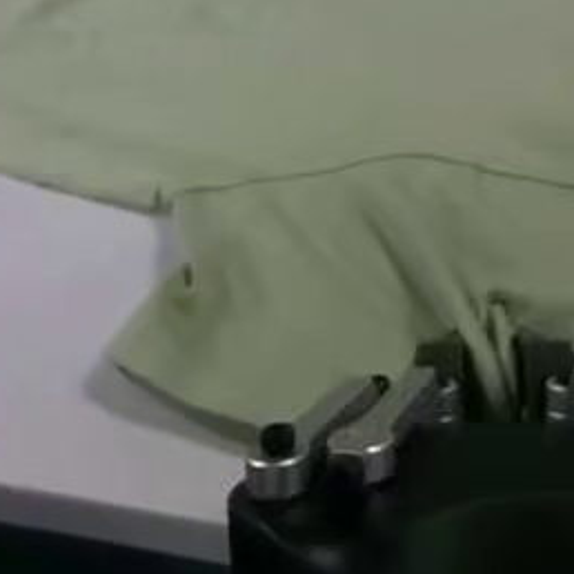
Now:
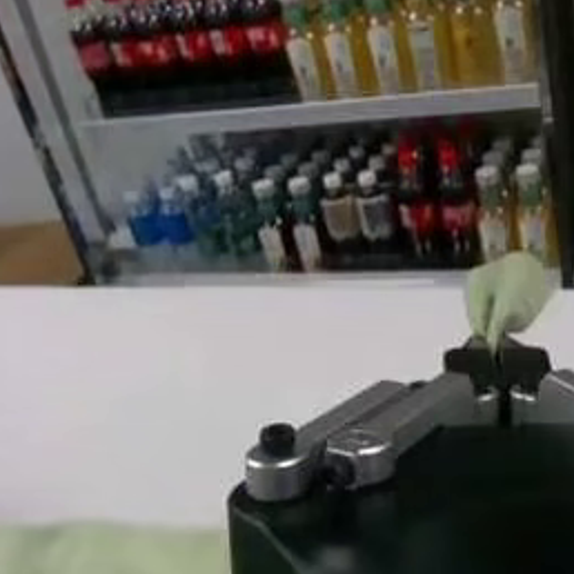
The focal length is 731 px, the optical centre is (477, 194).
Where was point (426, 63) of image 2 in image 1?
out of view
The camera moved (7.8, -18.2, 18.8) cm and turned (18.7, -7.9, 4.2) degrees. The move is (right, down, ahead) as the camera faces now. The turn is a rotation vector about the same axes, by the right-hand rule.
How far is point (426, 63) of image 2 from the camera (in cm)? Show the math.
In image 1: out of view, so can't triangulate
Estimated depth: about 118.9 cm
